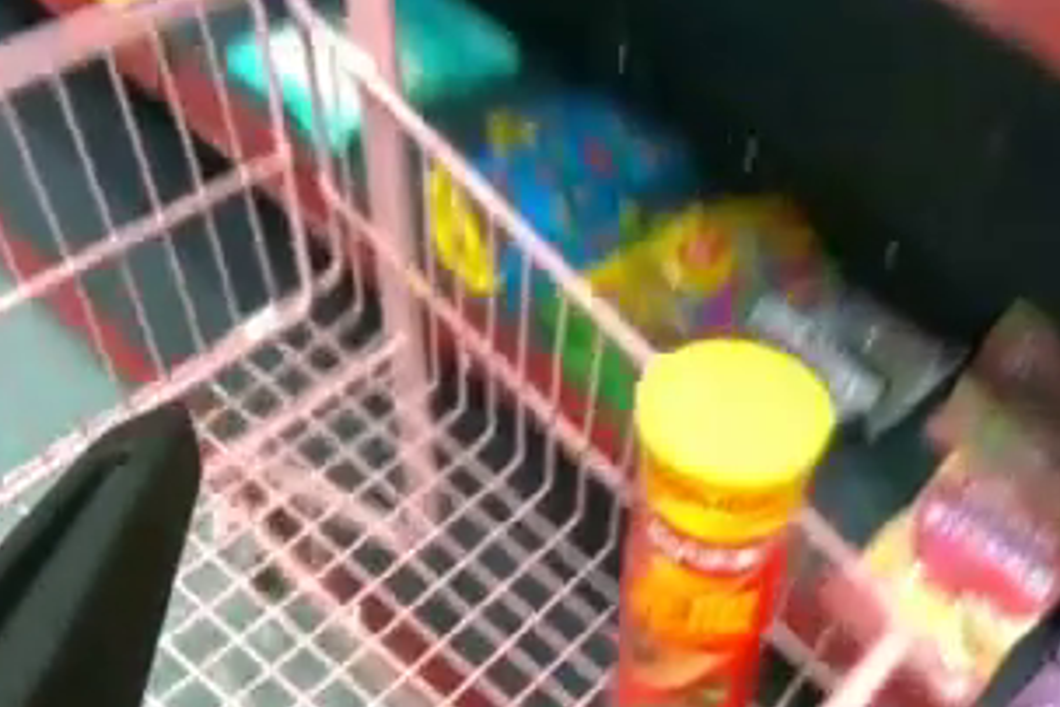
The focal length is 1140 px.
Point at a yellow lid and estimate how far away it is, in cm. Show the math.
Location: (729, 404)
Edges: (634, 416), (834, 416)
Span in pixels = 834 - 634 = 200 px
Actual span ~ 7.2 cm
Distance from the camera = focal length * actual span / span in pixels = 1140 * 7.2 / 200 = 41.0 cm
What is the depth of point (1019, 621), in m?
0.728
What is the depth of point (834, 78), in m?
0.849
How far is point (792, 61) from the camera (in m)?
0.860
